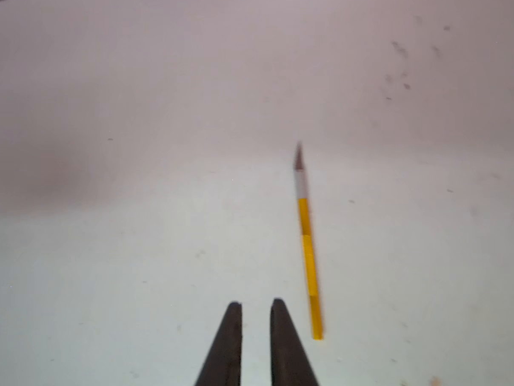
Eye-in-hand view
The remaining forward travel before the fingers are even with the yellow knife @ (308, 248) is 108 mm.
From the hand's current position, the yellow knife @ (308, 248) is to the right.
